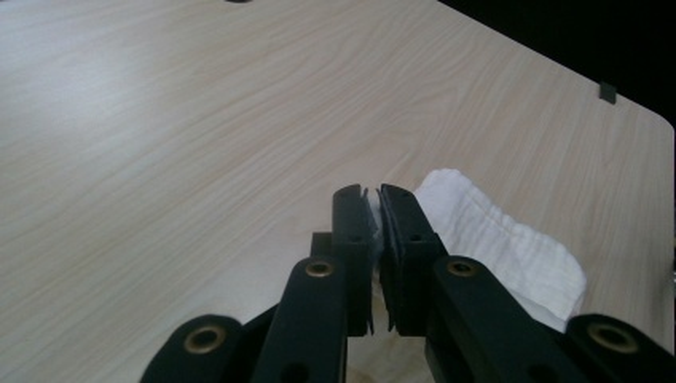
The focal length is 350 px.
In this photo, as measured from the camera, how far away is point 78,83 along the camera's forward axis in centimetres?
27.0

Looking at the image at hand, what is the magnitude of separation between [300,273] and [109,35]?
1.152ft

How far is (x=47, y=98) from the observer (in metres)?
0.255

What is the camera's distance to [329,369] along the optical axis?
0.047 metres

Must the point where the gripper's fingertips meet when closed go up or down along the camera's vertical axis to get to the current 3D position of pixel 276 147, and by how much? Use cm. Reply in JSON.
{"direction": "up", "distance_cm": 4.2}

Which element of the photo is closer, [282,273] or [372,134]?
[282,273]

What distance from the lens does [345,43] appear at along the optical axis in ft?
1.269

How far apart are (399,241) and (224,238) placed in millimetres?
164

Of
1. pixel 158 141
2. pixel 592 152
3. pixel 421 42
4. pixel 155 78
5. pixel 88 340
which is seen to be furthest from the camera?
pixel 421 42

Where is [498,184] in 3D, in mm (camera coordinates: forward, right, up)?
(300, 139, 7)

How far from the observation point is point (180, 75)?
0.985ft

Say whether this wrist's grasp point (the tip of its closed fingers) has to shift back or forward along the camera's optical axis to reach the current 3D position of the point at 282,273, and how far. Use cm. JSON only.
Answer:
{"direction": "forward", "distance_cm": 9.9}

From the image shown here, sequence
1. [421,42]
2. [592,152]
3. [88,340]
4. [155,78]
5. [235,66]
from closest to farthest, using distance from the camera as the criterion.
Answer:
1. [88,340]
2. [155,78]
3. [235,66]
4. [592,152]
5. [421,42]

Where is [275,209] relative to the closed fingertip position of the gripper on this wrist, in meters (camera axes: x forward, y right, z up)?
(0.125, -0.053, -0.005)

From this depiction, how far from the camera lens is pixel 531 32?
1.653 feet

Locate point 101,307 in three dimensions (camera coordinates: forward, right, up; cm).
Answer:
(18.1, -12.5, -6.1)

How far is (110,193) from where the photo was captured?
0.220m

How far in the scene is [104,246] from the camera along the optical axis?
7.87 inches

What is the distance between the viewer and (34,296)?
0.178 metres

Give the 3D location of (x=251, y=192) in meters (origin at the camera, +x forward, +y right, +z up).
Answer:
(0.243, -0.061, 0.000)

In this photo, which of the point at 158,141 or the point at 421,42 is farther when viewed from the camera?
the point at 421,42

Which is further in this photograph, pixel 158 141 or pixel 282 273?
pixel 158 141

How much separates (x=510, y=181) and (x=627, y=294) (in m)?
0.117

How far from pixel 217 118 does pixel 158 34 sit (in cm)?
12.7

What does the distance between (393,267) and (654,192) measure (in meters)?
0.391

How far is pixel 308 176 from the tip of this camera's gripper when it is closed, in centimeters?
15.3

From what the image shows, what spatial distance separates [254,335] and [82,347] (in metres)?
0.163
